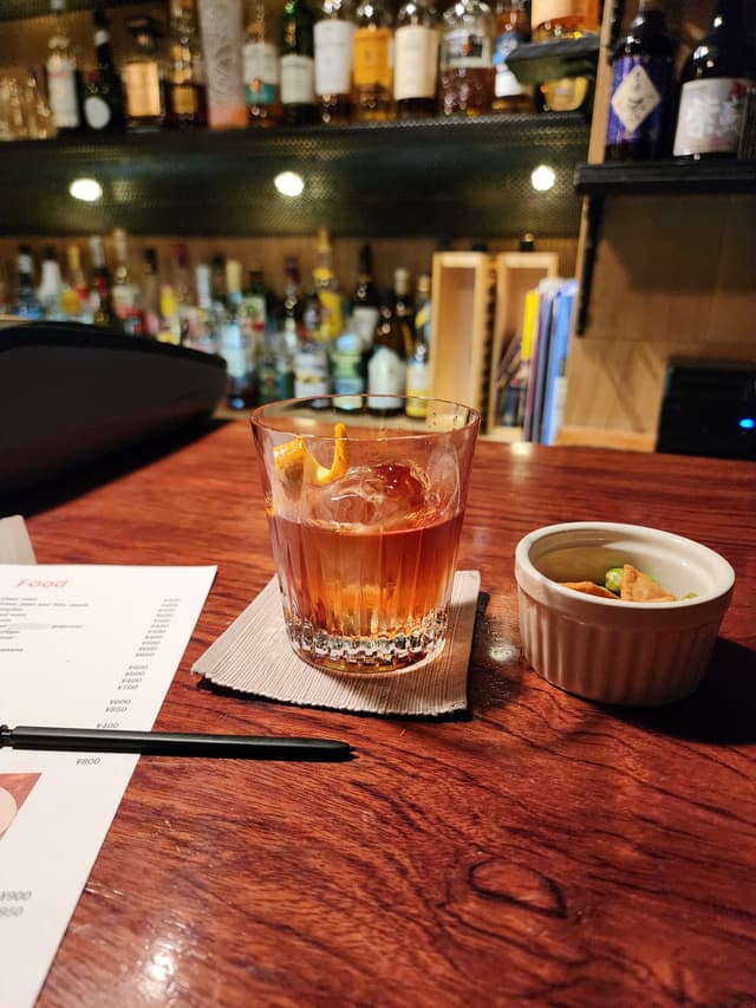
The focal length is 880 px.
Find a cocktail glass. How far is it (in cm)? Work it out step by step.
Location: (365, 524)
Edge pixels: (360, 396), (367, 672)
Apparent size = √((367 - 360)² + (672 - 396)²) = 276 px
Physical size ≈ 10.7 cm
Distance from the camera = focal length × physical size / apparent size = 880 × 10.7 / 276 = 34.1 cm
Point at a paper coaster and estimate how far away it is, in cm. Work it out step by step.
Location: (314, 687)
Edge pixels: (196, 661), (468, 665)
Apparent size = √((468 - 196)² + (665 - 661)²) = 272 px
Physical size ≈ 10.4 cm
Distance from the camera = focal length × physical size / apparent size = 880 × 10.4 / 272 = 33.6 cm
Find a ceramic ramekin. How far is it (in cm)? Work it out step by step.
Location: (612, 625)
Edge pixels: (517, 590), (716, 632)
Apparent size = √((716 - 517)² + (632 - 590)²) = 203 px
Physical size ≈ 7.5 cm
Distance from the camera = focal length × physical size / apparent size = 880 × 7.5 / 203 = 32.5 cm
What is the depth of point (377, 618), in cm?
34.3
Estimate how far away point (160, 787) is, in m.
0.299
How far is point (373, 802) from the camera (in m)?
0.295
